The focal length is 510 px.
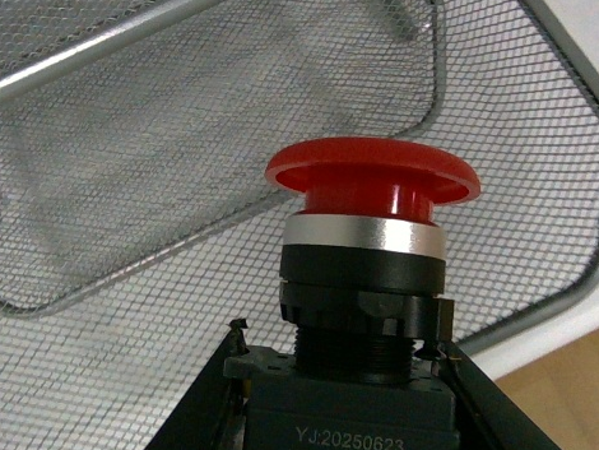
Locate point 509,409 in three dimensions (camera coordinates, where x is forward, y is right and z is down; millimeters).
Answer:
(80, 33, 29)

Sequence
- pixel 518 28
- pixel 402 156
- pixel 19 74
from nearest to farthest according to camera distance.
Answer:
pixel 402 156 < pixel 19 74 < pixel 518 28

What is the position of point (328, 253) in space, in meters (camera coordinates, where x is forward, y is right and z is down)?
(0.080, 0.004, 0.004)

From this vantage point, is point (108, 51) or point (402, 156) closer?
point (402, 156)

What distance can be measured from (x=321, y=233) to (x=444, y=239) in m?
0.021

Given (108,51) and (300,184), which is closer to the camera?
(300,184)

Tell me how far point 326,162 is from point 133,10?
0.310 ft

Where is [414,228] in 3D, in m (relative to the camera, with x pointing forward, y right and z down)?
(0.080, 0.018, 0.001)

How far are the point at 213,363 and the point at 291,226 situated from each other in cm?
2.8

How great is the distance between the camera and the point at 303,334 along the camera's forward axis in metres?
0.082

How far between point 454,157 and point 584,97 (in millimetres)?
95

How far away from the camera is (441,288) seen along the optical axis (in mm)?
84

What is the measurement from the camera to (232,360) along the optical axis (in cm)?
8.6

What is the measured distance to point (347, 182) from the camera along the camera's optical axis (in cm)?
8.3

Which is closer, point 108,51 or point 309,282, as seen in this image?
point 309,282

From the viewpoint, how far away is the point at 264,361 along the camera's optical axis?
0.083m

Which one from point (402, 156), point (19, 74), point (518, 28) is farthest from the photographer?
point (518, 28)

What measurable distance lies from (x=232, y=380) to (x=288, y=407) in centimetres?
1.3

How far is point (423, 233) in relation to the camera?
0.081 meters

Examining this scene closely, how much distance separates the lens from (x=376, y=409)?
2.93 inches

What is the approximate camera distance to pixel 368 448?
7.3 cm

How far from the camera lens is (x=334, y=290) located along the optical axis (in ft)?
0.258
